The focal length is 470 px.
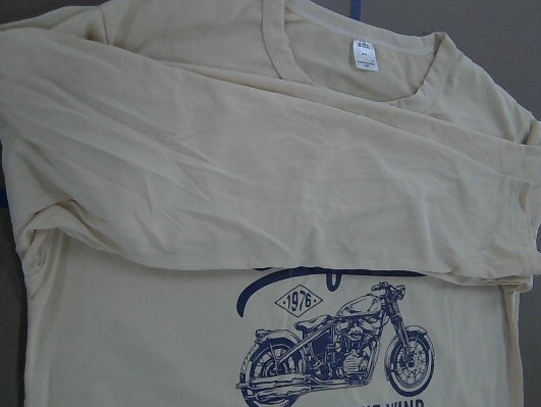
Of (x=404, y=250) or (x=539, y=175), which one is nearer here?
(x=404, y=250)

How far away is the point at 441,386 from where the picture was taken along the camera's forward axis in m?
0.393

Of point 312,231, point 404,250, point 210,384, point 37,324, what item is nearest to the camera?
point 37,324

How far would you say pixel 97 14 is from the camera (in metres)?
0.279

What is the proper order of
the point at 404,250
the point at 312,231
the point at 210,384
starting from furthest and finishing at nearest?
1. the point at 404,250
2. the point at 312,231
3. the point at 210,384

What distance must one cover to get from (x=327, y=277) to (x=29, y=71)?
0.235 meters

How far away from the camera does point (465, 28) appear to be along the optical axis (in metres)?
0.434

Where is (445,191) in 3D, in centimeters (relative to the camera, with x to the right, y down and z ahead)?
(15.0, -1.0, 40.3)

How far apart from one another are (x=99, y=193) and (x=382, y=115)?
0.736ft

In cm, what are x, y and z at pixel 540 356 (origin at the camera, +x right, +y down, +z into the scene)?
(26.2, 14.9, 45.6)

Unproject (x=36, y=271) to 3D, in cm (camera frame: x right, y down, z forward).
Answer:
(-12.8, 3.7, 26.2)

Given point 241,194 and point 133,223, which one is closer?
point 133,223

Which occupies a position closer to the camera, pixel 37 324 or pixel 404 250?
pixel 37 324

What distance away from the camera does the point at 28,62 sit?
0.865 ft

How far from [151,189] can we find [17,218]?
72 mm

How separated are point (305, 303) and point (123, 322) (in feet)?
0.412

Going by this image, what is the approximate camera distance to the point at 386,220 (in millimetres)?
369

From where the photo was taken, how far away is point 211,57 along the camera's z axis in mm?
317

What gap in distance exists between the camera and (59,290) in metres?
0.270

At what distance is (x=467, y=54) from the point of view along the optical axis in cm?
43.3

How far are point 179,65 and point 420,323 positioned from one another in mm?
273

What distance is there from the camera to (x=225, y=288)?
0.315 meters

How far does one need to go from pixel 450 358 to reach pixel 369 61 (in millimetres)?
256
